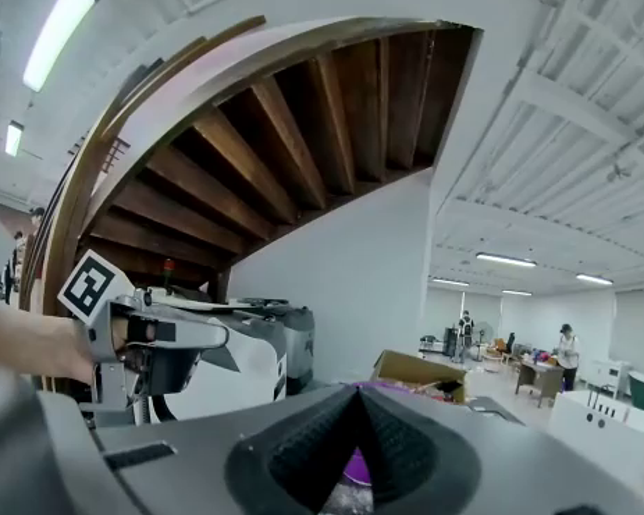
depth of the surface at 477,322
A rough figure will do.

~438 cm.

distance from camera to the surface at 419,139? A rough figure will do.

~152 cm.

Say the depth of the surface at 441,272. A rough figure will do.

~448 cm.

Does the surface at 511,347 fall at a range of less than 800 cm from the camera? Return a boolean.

True

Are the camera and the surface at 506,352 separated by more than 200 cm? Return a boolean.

True

